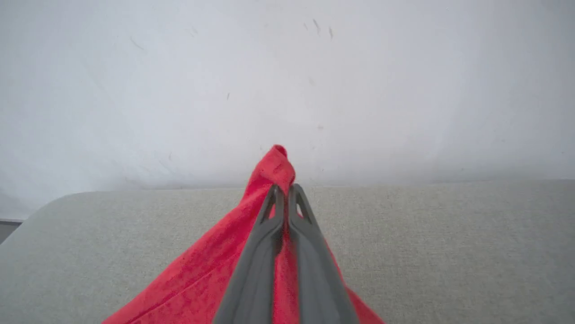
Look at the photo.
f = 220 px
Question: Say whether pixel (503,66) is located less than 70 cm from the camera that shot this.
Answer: yep

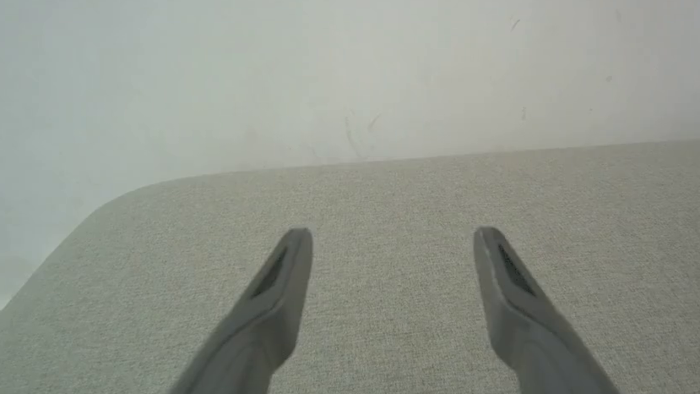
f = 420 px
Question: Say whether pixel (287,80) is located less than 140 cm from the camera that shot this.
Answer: yep

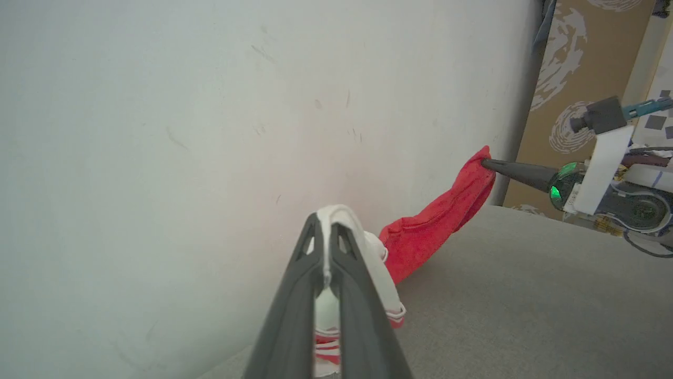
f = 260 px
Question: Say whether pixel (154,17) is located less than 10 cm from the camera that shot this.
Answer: nope

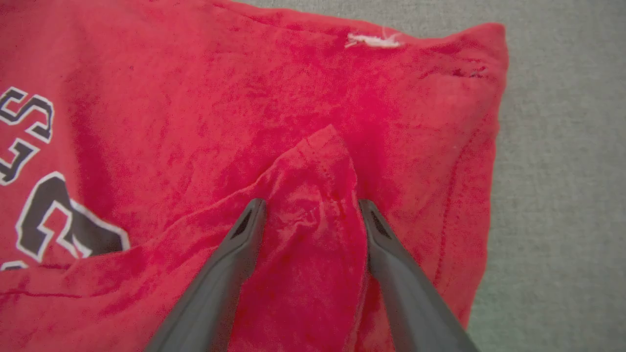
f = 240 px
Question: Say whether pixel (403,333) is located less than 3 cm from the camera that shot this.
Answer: nope

